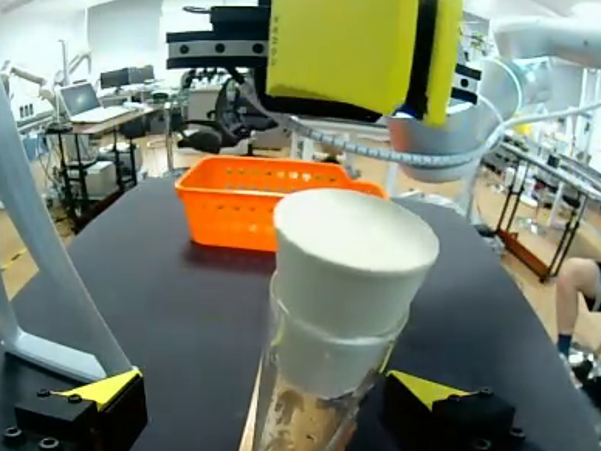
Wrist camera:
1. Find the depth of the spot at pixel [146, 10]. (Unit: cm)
That's 429.9 centimeters.
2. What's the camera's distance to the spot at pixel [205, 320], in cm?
31.6 centimeters.
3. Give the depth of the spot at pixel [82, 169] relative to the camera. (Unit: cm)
I'd say 166.0 centimeters.
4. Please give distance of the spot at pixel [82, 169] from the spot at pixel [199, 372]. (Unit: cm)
About 192.1 centimeters, straight-line.
